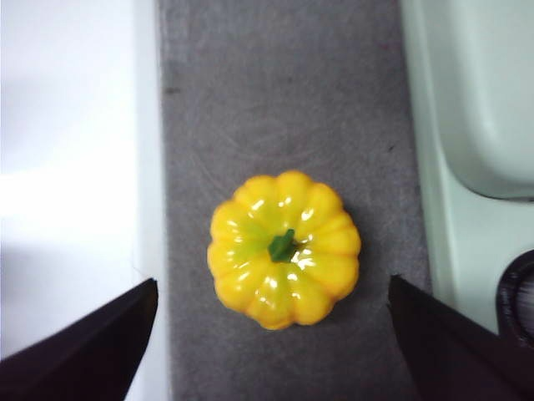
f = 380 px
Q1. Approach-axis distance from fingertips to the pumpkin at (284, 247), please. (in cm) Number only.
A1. 4.3

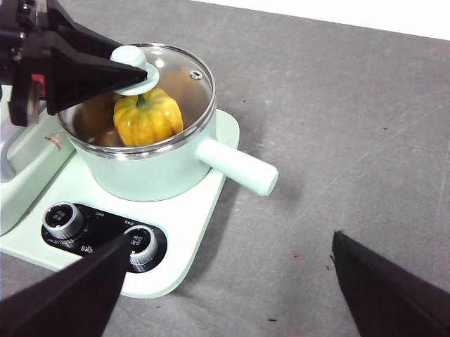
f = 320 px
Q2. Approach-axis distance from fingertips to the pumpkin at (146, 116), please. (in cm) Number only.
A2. 25.4

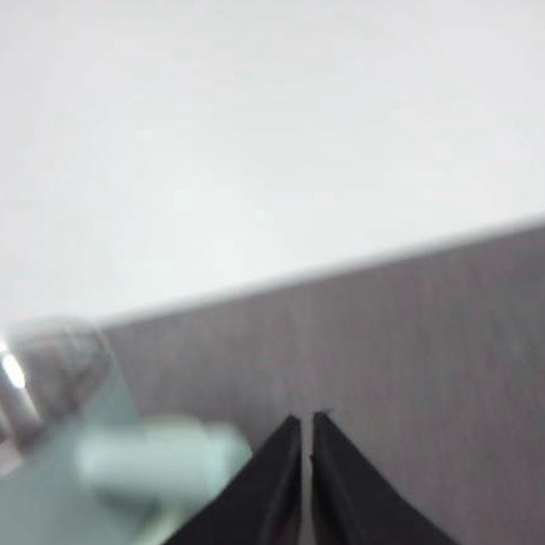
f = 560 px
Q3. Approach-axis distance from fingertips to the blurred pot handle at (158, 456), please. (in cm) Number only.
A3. 10.8

